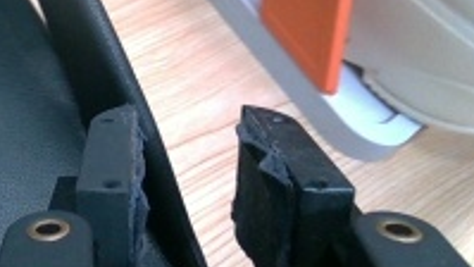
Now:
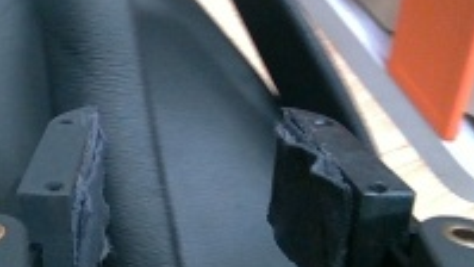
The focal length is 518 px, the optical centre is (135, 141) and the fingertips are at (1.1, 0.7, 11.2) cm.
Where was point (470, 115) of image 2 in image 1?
[353, 64]
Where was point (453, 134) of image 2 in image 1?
[333, 87]
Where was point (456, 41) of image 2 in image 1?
out of view
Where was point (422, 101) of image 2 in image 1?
[298, 51]
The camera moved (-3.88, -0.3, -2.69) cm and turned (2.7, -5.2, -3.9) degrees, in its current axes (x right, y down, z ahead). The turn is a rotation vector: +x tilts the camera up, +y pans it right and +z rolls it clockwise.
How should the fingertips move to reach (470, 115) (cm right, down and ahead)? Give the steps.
In image 1: (353, 64)
Lens distortion: small
Corrected for the turn = (353, 64) rotated by (-2.7, 5.2, 3.9) degrees = (413, 103)
Disparity in x = 413 - 470 = -57 px
Pixels from centre = 413 - 135 = 278 px
Depth = (focal length * move right - pixels from centre * move ahead) / disparity = (518 * (-3.88) - 278 * (-2.69)) / (-57) = (-2009.84 - (-747.82)) / (-57) = -1262.02 / (-57) = 22.1 cm
Right of the camera = (x - centre x) * depth / focal length = (470 - 135) * 22.1 / 518 = 14.3 cm
Down from the camera = (y - centre y) * depth / focal length = (115 - 141) * 22.1 / 518 = -1.1 cm
Offset = (right, down, depth) - fingertips = (14.3, -1.1, 22.1) - (1.1, 0.7, 11.2) = (13.2, -1.8, 10.9) cm
Would the fingertips close on that exact spot? no
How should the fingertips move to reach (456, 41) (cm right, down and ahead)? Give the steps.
In image 1: out of view, so can't triangulate
Depth ~ 18.6 cm
Right of the camera = (x - centre x) * depth / focal length = (456 - 135) * 18.6 / 518 = 11.5 cm
Down from the camera = (y - centre y) * depth / focal length = (41 - 141) * 18.6 / 518 = -3.6 cm
Offset = (right, down, depth) - fingertips = (11.5, -3.6, 18.6) - (1.1, 0.7, 11.2) = (10.4, -4.3, 7.4) cm
Would the fingertips close on that exact spot? no
